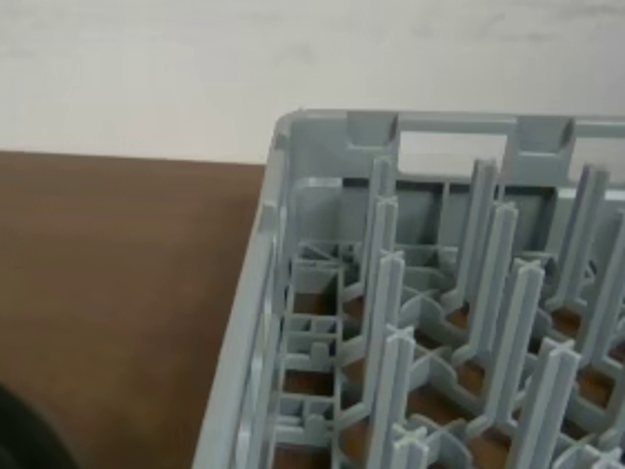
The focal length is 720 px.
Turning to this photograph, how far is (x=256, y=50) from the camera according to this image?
587mm

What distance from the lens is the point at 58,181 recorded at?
23.26 inches

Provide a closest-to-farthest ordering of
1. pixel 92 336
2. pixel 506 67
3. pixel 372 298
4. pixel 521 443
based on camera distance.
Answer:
pixel 521 443, pixel 372 298, pixel 92 336, pixel 506 67

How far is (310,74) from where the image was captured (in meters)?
0.595

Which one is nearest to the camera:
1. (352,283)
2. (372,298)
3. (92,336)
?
(372,298)

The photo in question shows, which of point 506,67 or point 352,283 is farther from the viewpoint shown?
point 506,67

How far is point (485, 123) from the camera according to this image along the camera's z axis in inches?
17.70

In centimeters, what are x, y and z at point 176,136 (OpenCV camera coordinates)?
(-12.0, -8.6, 62.5)

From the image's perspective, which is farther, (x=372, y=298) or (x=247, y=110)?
(x=247, y=110)

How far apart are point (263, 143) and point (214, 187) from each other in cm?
6.5

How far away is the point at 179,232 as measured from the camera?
1.711 ft

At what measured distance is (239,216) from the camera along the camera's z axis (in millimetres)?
547

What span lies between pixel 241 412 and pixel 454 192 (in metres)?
0.279

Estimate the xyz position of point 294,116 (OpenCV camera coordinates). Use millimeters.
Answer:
(-13, -71, 443)

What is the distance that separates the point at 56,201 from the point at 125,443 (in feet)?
0.930

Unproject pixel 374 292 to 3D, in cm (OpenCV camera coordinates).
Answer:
(2.9, 2.9, 37.6)

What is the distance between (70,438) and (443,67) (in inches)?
15.79

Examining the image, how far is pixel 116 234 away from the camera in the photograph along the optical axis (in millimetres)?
513

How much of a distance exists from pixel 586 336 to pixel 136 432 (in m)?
0.228

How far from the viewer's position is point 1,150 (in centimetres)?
64.2

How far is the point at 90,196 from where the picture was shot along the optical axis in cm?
56.7

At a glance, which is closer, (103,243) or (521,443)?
(521,443)

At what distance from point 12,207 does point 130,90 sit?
0.147 meters
